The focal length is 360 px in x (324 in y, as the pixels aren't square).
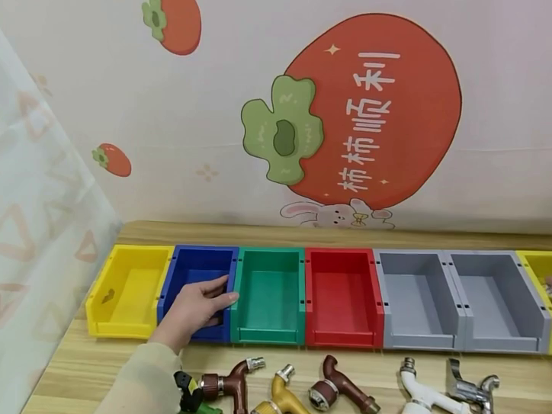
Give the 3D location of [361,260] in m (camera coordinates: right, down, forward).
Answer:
(0.154, 0.107, 0.645)

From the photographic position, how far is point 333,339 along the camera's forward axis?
0.574m

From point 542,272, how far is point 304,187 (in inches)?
17.01

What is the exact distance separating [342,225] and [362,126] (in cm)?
27.3

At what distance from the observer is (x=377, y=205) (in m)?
0.706

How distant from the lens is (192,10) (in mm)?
444

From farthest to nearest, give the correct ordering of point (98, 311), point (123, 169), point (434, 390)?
1. point (123, 169)
2. point (98, 311)
3. point (434, 390)

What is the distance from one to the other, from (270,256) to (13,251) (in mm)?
414

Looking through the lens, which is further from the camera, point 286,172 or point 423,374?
point 286,172

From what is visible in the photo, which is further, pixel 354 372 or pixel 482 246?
pixel 482 246

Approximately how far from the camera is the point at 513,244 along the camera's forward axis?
0.707 m

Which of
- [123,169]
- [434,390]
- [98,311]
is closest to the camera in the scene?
[434,390]

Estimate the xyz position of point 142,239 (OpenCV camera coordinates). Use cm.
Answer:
(-29.5, 7.9, 78.2)

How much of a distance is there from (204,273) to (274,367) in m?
0.245

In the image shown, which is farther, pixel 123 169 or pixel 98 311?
pixel 123 169

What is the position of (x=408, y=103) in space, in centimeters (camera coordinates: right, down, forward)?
(19.6, -17.0, 53.9)

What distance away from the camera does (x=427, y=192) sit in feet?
2.172

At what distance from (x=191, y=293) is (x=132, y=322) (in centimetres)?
17.7

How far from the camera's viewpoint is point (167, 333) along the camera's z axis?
474 millimetres

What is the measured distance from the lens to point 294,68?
51.3 cm

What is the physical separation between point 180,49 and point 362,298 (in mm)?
542

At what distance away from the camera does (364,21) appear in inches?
18.32

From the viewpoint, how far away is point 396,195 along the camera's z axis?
2.221 ft
